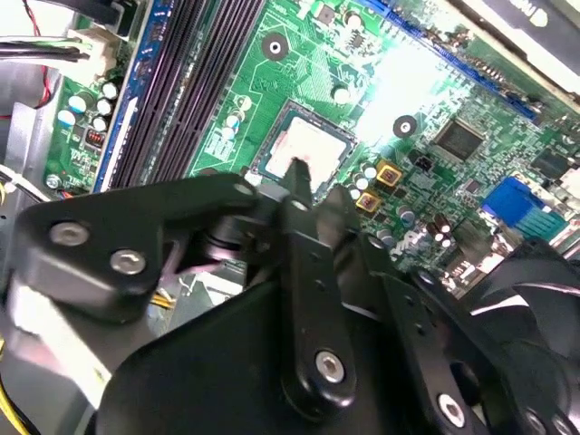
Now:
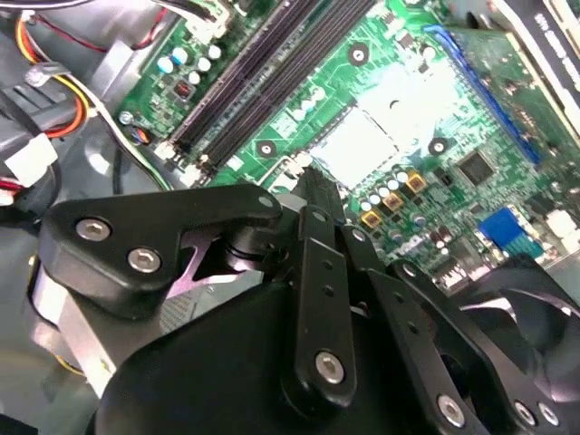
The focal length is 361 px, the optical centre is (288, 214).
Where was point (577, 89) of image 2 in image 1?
[534, 23]
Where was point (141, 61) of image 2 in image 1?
[53, 116]
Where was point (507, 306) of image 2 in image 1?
[528, 306]
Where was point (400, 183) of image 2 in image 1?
[369, 180]
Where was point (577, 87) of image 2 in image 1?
[533, 21]
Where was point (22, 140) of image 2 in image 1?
out of view
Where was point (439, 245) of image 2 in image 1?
[437, 238]
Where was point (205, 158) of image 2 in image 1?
hidden
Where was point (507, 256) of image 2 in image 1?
[520, 236]
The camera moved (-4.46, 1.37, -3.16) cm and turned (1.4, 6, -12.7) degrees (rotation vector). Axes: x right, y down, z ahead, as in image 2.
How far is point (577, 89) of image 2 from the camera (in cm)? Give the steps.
Same point in image 1: (534, 23)
Lens distortion: small
Corrected for the turn = (534, 23) rotated by (-1.4, -6, 12.7) degrees = (512, 96)
Parallax in x = 512 − 577 = -65 px
Pixels from centre = 512 − 288 = 224 px
Depth = (focal length × move right − pixels from centre × move ahead) ÷ parallax = (361 × (-4.46) − 224 × (-3.16)) ÷ (-65) = (-1610.06 − (-707.84)) ÷ (-65) = -902.22 ÷ (-65) = 13.9 cm
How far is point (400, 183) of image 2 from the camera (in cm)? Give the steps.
Same point in image 1: (369, 180)
Lens distortion: small
Corrected for the turn = (369, 180) rotated by (-1.4, -6, 12.7) degrees = (335, 203)
Parallax in x = 335 − 400 = -65 px
Pixels from centre = 335 − 288 = 47 px
Depth = (focal length × move right − pixels from centre × move ahead) ÷ parallax = (361 × (-4.46) − 47 × (-3.16)) ÷ (-65) = (-1610.06 − (-148.52)) ÷ (-65) = -1461.54 ÷ (-65) = 22.5 cm
